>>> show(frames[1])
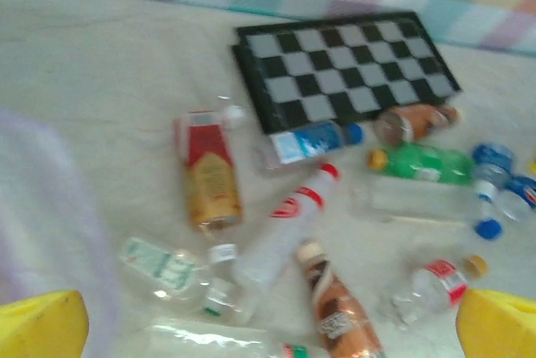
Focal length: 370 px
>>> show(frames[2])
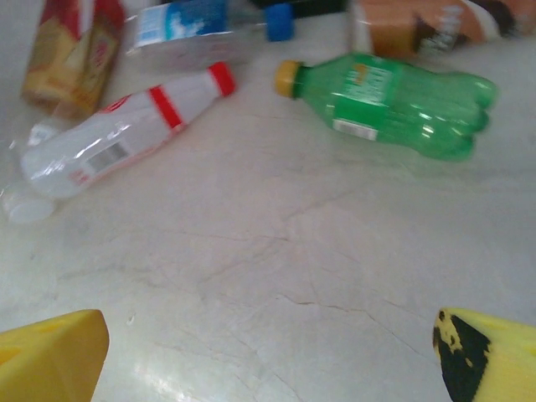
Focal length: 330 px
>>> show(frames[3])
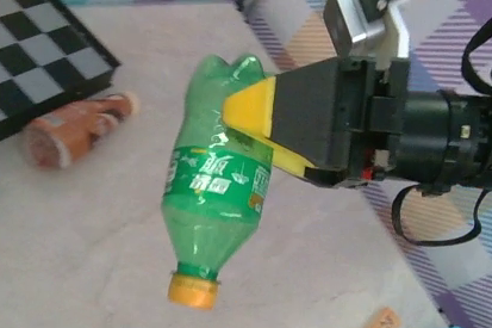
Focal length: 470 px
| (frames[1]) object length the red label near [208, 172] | 14.4 centimetres |
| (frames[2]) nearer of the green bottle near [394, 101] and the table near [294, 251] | the green bottle |
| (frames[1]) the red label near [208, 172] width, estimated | 6.2 centimetres |
